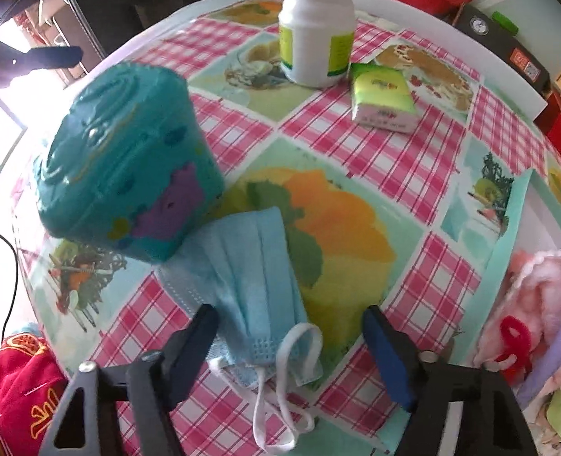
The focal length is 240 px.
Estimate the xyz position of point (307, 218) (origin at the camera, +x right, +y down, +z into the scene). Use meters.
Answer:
(0.016, -0.005, 0.137)

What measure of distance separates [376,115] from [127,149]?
15.3 centimetres

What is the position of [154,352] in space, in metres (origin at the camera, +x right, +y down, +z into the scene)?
(-0.047, 0.045, 0.071)

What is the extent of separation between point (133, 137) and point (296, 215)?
96 mm

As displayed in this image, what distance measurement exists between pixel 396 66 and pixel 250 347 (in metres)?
0.278

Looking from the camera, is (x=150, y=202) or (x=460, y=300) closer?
(x=150, y=202)

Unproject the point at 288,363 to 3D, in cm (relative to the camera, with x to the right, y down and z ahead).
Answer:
(0.4, 6.3, 10.0)

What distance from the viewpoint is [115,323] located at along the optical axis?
0.120 metres

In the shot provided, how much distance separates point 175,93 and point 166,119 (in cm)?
1.1

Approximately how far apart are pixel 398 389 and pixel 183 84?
13.5cm

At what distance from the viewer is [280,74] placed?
18.7 centimetres

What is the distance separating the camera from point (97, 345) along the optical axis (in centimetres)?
11.3

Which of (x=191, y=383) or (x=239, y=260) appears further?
(x=239, y=260)

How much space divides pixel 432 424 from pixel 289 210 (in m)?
0.123

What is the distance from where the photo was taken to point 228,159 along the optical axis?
0.509 ft

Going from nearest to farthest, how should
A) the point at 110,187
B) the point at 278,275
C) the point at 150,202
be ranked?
the point at 110,187 < the point at 150,202 < the point at 278,275

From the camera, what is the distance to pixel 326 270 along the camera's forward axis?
0.126m

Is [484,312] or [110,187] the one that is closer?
[110,187]

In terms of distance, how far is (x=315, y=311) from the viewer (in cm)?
11.9

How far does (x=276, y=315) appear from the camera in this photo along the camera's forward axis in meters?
0.104

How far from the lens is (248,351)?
101 mm

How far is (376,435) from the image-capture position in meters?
0.090

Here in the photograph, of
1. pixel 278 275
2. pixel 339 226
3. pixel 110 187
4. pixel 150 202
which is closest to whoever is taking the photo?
pixel 110 187
